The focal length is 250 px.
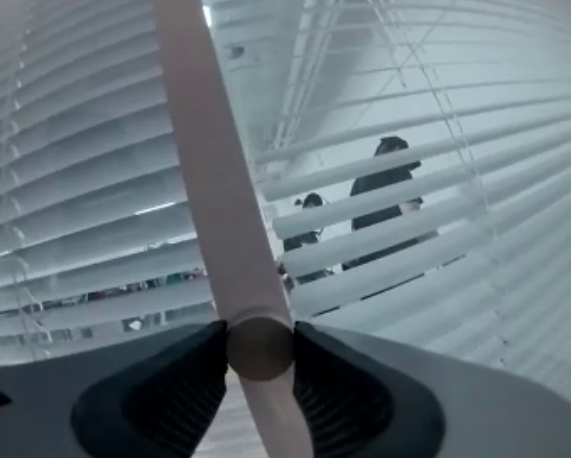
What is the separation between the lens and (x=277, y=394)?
0.126 m

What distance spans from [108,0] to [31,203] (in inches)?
7.49

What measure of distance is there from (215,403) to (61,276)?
5.35 inches

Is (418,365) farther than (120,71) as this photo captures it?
No

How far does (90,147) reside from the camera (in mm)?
143

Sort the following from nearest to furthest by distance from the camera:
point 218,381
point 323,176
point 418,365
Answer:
point 418,365, point 218,381, point 323,176

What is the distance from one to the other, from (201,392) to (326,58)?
0.688 ft

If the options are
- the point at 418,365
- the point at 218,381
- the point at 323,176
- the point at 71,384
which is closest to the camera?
the point at 71,384

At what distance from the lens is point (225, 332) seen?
0.111 metres

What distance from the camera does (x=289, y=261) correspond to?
0.147m

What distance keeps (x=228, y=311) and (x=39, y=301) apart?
0.495ft

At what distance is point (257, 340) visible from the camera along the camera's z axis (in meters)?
0.112

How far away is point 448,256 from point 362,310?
0.069 m

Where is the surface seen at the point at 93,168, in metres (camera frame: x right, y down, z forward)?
(-0.131, -0.039, 0.144)

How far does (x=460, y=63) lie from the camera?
6.55 inches

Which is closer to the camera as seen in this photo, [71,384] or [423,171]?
[71,384]

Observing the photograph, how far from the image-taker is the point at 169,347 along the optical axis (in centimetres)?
8.0

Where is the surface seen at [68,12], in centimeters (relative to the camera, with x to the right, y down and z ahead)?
(-20.6, -20.1, 14.0)

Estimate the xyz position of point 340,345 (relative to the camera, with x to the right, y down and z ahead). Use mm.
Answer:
(20, 43, 90)

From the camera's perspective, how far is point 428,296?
0.508 feet

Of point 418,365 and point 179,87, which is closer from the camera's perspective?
point 418,365

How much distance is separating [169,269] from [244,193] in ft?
0.236

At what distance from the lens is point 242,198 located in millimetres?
120
